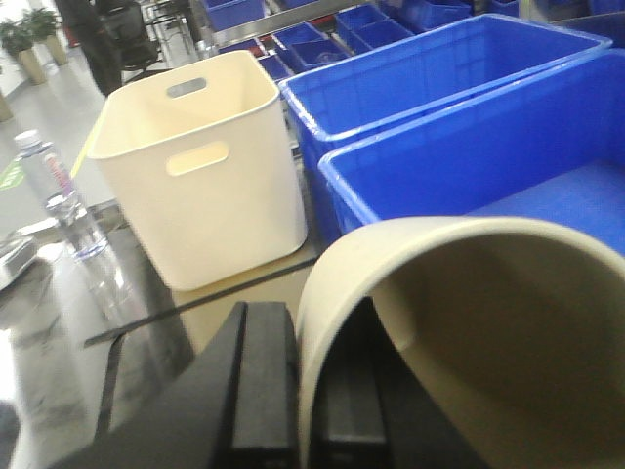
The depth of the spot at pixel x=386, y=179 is 60.1 cm.
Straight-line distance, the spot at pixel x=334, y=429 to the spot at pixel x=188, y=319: 60.2 cm.
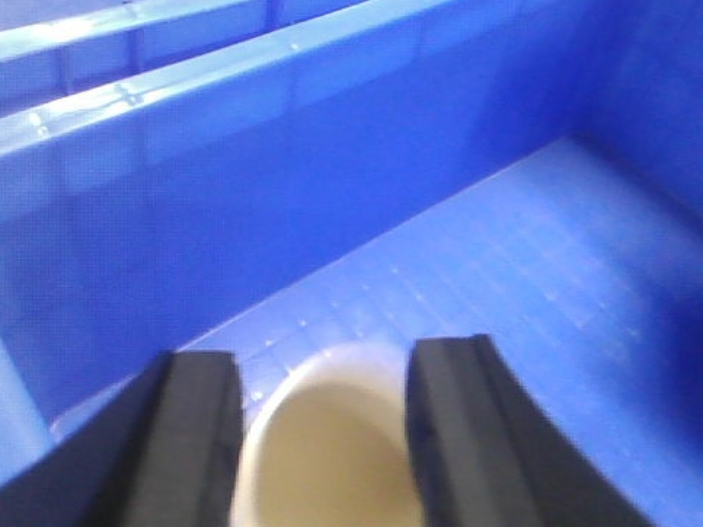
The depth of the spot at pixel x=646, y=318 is 41.3 cm.
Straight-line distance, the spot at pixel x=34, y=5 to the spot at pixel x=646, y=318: 45.6 cm.
